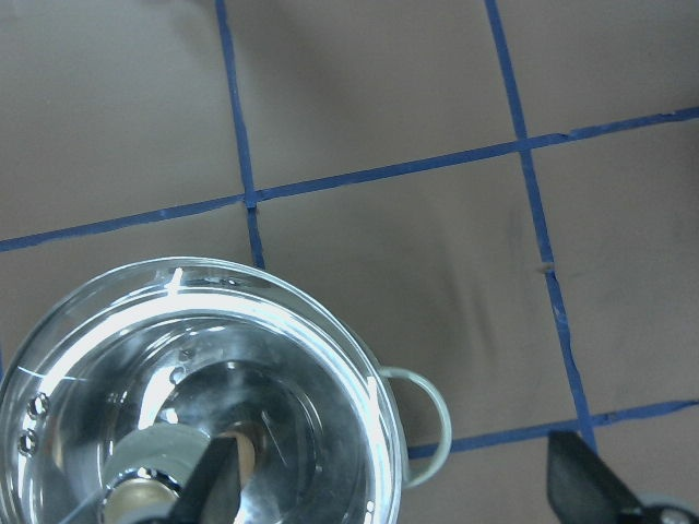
Input: Estimate depth: the surface at (189, 119).
Output: 45.4 centimeters
Input: How far off is the surface at (654, 436) from whoever took this picture?
Output: 40.3 centimeters
Input: Of the surface at (189, 444) and the surface at (404, 323), which sits deeper in the scene?
Output: the surface at (404, 323)
Input: If you measured straight from the surface at (275, 481) to the surface at (181, 135) with a ruler, what would you get?
Output: 30.2 centimeters
Input: how far the surface at (189, 444) from the surface at (189, 119)
Output: 30.4 centimeters
Input: Please report the distance between the lens and the surface at (275, 481).
Output: 37.8 centimeters
Input: How far into the scene is the surface at (181, 135), counting from the camera?
Output: 45.3 centimeters
Input: Tell me the distance from the viewpoint to the surface at (561, 384).
Output: 41.2 centimeters
